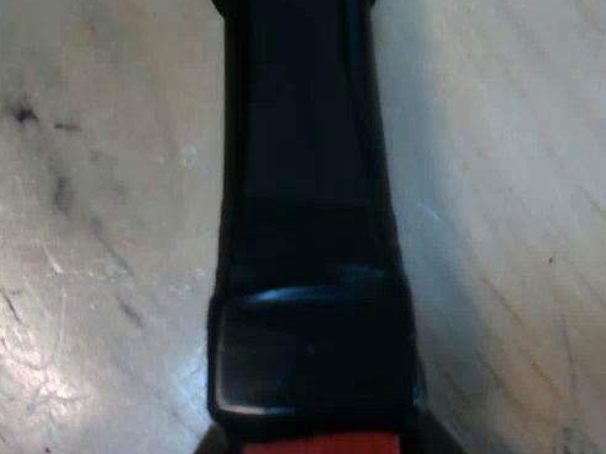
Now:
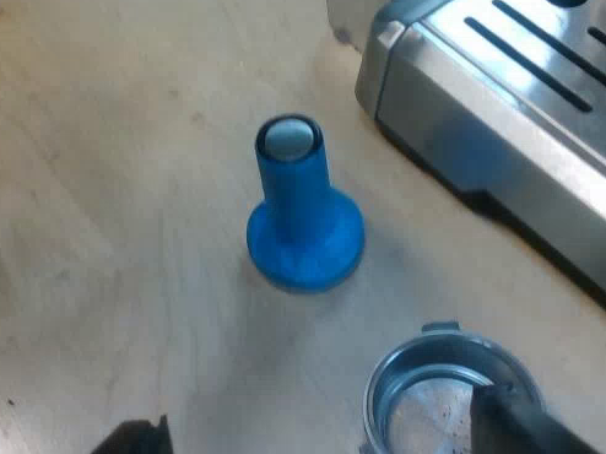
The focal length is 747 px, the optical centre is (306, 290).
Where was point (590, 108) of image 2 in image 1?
out of view
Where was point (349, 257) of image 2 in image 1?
out of view
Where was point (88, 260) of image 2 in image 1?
out of view
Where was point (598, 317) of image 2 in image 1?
out of view
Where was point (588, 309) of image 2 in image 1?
out of view
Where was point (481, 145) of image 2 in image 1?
out of view
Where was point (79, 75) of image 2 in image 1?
out of view
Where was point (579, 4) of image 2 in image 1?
out of view
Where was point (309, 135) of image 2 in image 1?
out of view
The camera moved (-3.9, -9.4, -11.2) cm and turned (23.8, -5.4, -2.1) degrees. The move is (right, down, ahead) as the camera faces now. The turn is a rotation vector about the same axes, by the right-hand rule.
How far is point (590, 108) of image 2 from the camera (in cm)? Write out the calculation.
Match in image 1: out of view, so can't triangulate
Estimated depth ~ 28.1 cm
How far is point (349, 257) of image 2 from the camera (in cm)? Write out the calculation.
Match in image 1: out of view, so can't triangulate
Estimated depth ~ 31.1 cm
